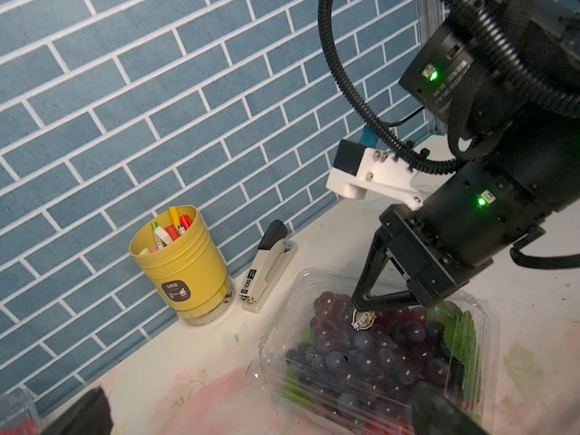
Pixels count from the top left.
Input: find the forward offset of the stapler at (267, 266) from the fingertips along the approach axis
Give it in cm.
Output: 35.3 centimeters
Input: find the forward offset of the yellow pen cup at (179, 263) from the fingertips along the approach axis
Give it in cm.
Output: 29.6 centimeters
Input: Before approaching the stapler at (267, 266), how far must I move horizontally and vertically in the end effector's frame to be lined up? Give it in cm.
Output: Right 1.3 centimeters and down 20.9 centimeters
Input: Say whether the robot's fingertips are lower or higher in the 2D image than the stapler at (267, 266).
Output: Lower
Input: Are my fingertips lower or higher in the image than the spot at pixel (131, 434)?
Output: Higher
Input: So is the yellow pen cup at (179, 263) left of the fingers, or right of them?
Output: Left
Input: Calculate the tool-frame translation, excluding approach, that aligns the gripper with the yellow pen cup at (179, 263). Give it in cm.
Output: Left 11.3 centimeters and down 16.5 centimeters
